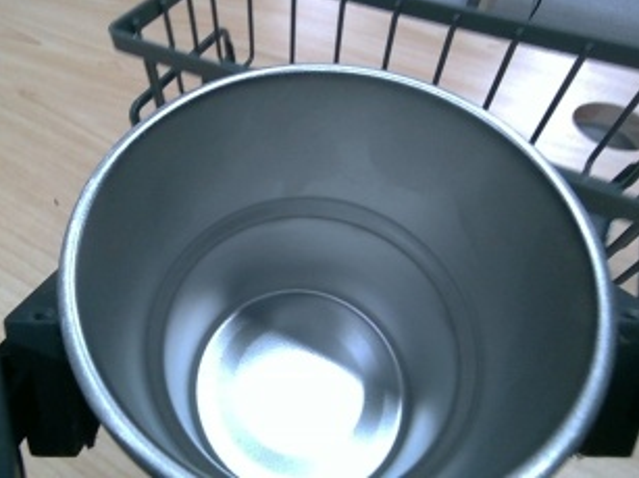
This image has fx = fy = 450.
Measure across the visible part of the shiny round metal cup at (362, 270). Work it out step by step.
Physical size ≈ 6.7 cm
Edge pixels: (61, 273), (604, 269)
Size in pixels = √((604 − 61)² + (273 − 269)²) = 543 px
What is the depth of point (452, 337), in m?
0.087
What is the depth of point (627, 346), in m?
0.063
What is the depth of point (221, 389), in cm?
10.6
